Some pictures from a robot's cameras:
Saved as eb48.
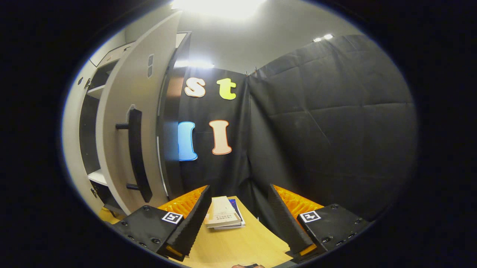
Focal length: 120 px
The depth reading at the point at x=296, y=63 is 0.618 meters.
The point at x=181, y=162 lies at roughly 0.749 meters from the camera.
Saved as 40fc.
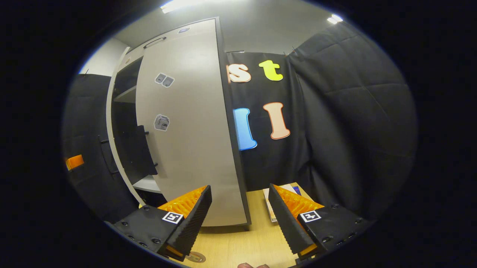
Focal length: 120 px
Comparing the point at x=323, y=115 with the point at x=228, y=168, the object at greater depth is the point at x=323, y=115.
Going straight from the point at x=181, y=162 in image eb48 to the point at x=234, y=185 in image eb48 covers 0.546 meters.
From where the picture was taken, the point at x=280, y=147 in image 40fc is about 0.891 meters away.
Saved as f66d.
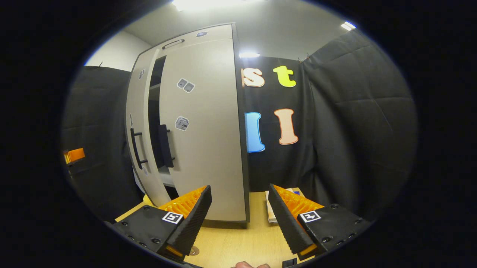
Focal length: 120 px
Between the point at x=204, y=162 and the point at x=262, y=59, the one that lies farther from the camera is the point at x=262, y=59.
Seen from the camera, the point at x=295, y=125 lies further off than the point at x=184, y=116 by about 0.622 meters.
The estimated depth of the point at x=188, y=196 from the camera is 0.107 meters.
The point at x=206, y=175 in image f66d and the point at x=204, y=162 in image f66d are 0.049 meters apart.
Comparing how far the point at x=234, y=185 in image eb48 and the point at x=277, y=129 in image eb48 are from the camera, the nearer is the point at x=277, y=129 in image eb48.
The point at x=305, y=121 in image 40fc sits 0.880 meters from the camera.
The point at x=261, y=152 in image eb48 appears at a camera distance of 0.933 meters.
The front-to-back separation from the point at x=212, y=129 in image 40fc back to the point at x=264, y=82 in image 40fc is 0.613 meters.
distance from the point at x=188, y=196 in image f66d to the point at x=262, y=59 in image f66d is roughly 1.249 meters
